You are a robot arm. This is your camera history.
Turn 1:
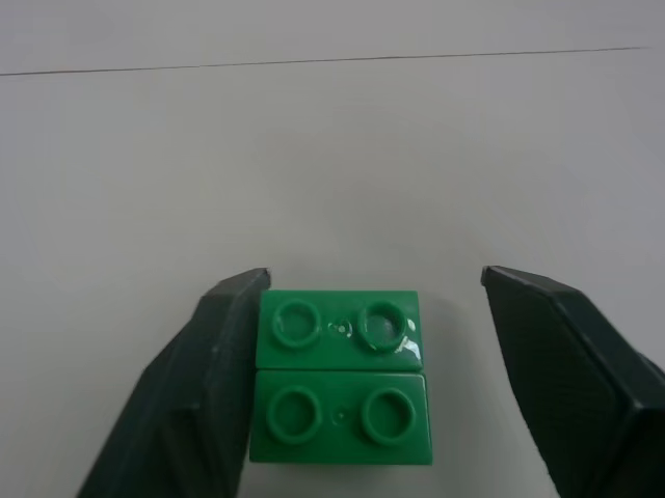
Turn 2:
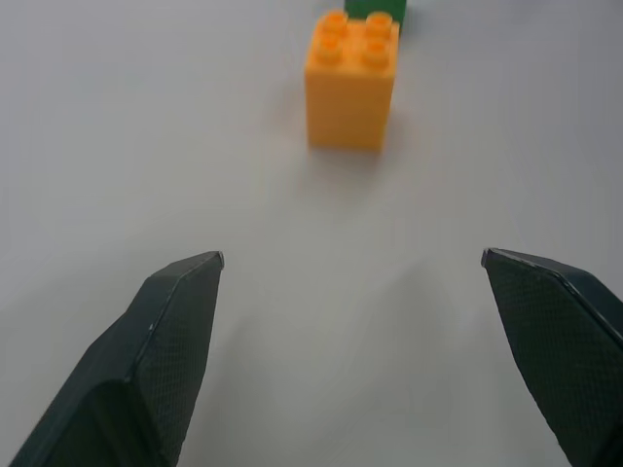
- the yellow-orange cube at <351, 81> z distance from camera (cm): 13.3
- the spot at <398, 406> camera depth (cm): 10.3
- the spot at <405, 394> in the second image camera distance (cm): 10.4
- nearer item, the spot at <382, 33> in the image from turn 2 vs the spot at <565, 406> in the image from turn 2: spot at <565, 406> in the image from turn 2
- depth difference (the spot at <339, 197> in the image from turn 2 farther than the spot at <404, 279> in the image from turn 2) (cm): 2.1
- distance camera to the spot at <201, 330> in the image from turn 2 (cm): 8.2
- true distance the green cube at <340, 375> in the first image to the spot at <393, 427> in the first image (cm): 1.4
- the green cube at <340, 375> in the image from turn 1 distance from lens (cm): 8.4
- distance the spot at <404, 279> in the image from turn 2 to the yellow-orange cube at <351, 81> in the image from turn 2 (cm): 7.1
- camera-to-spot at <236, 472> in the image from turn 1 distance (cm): 7.0
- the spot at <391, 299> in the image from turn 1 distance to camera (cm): 9.0
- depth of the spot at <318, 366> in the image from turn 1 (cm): 8.5
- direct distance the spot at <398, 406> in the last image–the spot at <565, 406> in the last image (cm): 4.3
